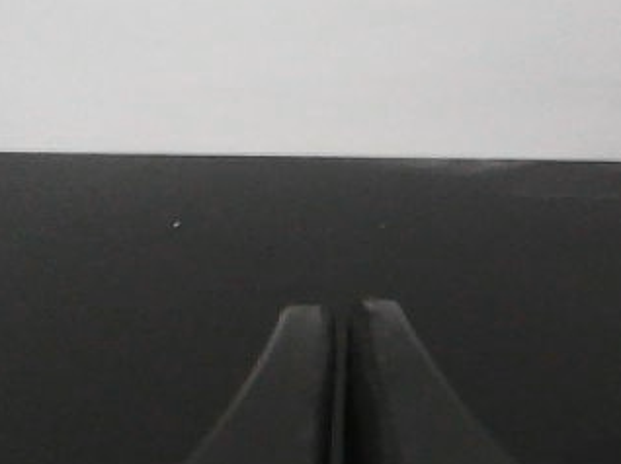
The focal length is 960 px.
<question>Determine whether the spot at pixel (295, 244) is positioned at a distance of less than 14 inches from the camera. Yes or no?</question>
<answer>no</answer>
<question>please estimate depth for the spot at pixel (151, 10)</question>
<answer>79.1 centimeters</answer>
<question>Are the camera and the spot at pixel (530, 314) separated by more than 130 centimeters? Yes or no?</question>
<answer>no</answer>
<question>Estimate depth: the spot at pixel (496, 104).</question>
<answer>82.6 centimeters</answer>
